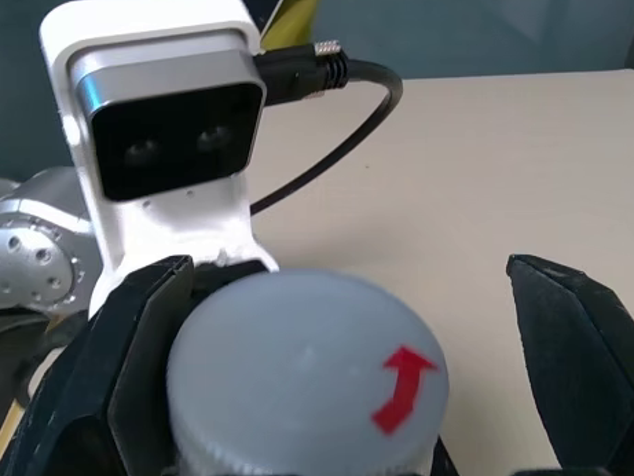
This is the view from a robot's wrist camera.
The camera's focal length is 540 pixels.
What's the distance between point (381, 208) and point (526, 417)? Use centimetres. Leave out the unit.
23.0
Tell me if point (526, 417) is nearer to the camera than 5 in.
No
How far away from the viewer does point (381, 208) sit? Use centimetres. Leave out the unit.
48.0
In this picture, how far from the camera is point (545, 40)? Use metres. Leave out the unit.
1.149
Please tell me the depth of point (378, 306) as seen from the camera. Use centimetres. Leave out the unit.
11.1
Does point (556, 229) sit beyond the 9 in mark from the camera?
Yes
